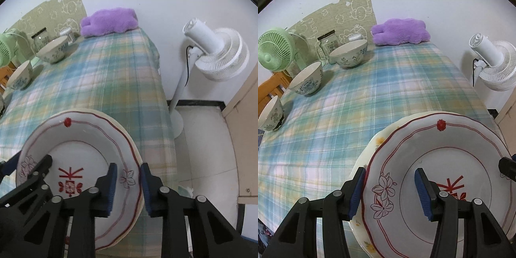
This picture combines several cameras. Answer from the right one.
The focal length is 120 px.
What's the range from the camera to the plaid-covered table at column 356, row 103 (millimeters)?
That's 247 millimeters.
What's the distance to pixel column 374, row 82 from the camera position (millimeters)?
275 millimeters, roughly.
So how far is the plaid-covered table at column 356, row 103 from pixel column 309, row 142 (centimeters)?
Approximately 13 centimeters.
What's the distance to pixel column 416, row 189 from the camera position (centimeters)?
The depth is 12 centimeters.
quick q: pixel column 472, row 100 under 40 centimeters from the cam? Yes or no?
yes
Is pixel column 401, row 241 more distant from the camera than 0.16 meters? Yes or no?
no
